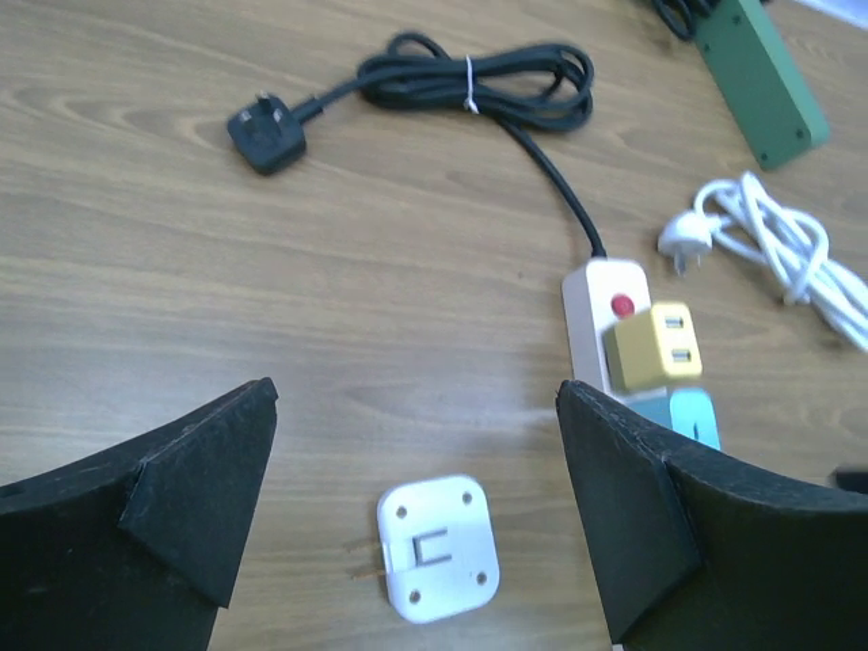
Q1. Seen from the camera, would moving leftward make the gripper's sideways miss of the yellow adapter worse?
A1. Yes

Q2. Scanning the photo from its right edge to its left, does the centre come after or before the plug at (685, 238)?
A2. After

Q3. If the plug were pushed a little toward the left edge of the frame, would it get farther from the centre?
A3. No

